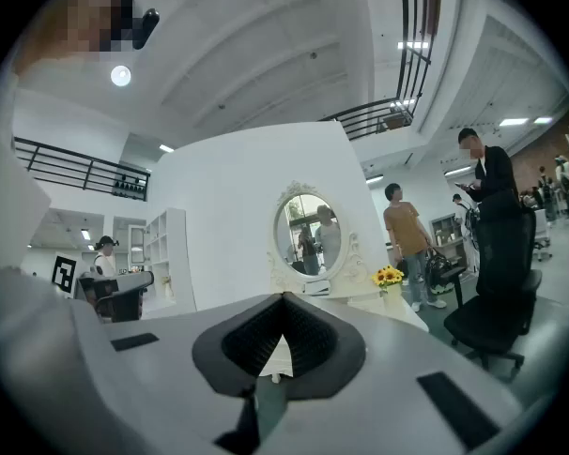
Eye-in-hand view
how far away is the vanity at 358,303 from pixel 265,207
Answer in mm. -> 877
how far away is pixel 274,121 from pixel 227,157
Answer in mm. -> 3829
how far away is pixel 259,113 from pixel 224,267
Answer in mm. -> 4857
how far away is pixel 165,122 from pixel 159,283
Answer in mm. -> 5008
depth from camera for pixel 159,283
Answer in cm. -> 150.9
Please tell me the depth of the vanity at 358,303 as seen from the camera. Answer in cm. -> 61.5
